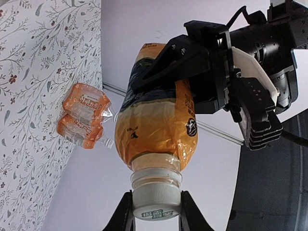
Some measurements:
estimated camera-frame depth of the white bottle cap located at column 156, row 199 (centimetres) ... 7.9
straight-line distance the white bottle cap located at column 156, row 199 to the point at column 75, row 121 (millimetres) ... 499
